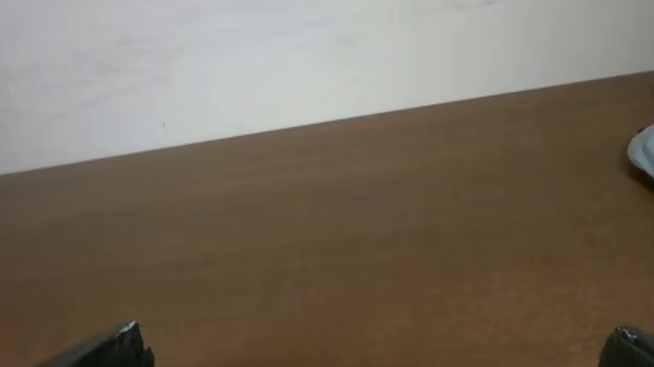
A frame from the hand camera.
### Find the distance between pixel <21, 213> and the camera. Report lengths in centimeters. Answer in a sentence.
Relative to the camera, pixel <21, 213> sits at a depth of 62 cm.

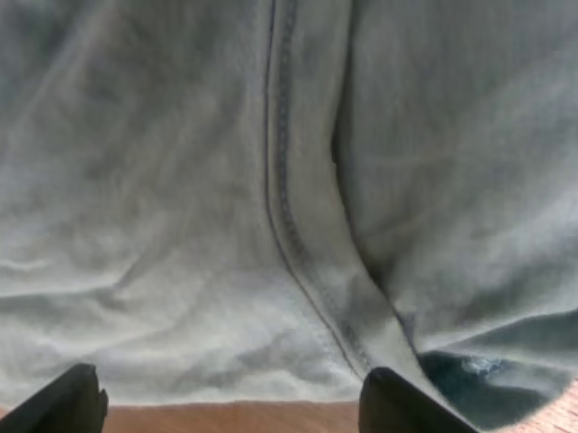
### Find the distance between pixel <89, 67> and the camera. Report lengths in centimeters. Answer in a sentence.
Relative to the camera, pixel <89, 67> sits at a depth of 14 cm.

